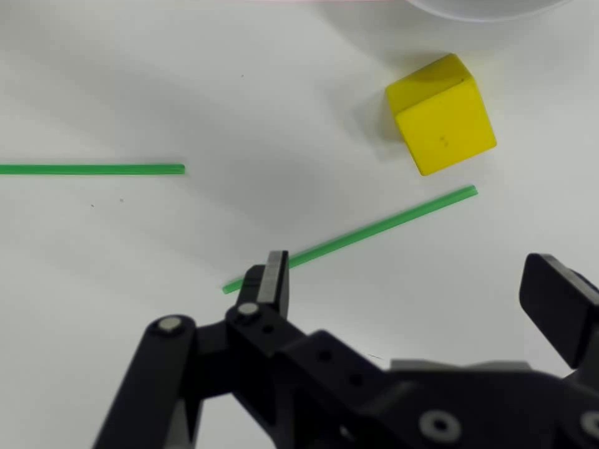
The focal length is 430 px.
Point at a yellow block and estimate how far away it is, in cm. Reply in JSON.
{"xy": [439, 113], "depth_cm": 25.7}
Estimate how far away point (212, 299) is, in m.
0.427
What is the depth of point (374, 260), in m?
0.391
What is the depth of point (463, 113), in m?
0.256
